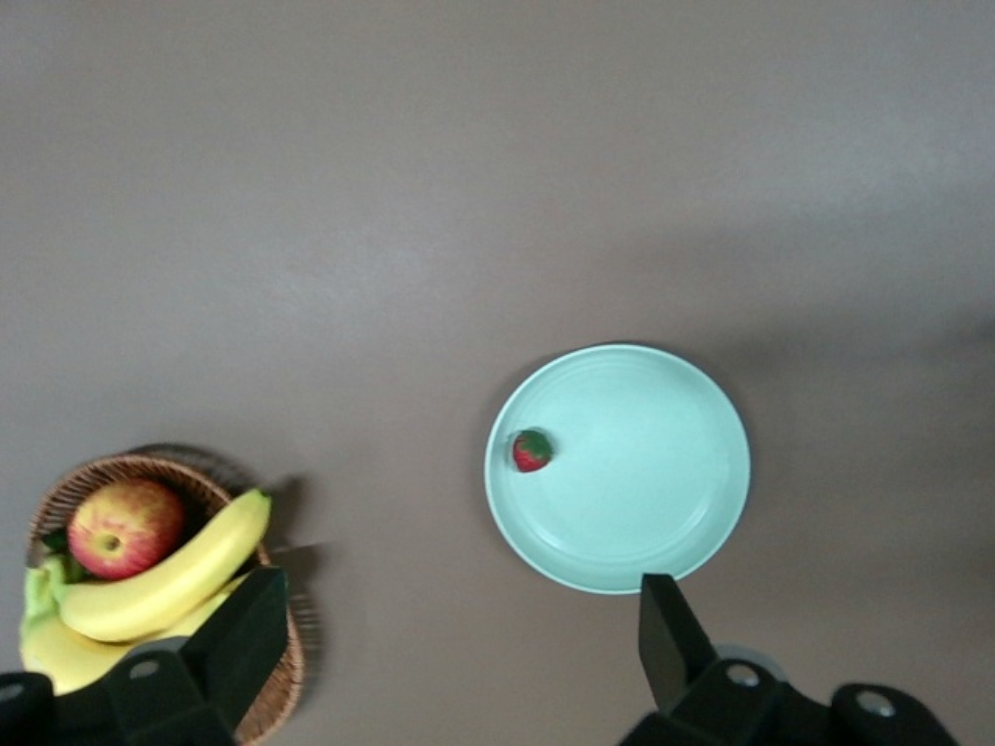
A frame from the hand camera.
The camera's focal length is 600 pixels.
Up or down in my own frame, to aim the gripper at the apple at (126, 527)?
For pointing at the apple at (126, 527), the required vertical shift in the gripper frame is down.
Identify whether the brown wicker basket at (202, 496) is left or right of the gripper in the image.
left
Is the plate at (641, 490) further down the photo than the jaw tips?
No.
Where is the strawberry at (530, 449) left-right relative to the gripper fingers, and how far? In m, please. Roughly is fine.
That's 0.03 metres to the right.
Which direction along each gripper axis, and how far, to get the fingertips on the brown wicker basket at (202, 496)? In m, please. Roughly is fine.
Go 0.23 metres to the left, 0.06 metres down and 0.31 metres forward.
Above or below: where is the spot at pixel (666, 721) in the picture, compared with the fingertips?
In the picture, the spot at pixel (666, 721) is below the fingertips.
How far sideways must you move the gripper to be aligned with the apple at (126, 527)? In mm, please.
266 millimetres to the left or so.
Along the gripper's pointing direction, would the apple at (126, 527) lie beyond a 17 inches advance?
No
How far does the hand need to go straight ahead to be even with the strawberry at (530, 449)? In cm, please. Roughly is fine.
That'd be 29 centimetres.
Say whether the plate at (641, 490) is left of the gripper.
No
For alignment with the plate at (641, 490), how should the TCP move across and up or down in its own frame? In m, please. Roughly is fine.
To center the plate at (641, 490) on the tool axis, the gripper moves 0.12 metres to the right and 0.05 metres down.
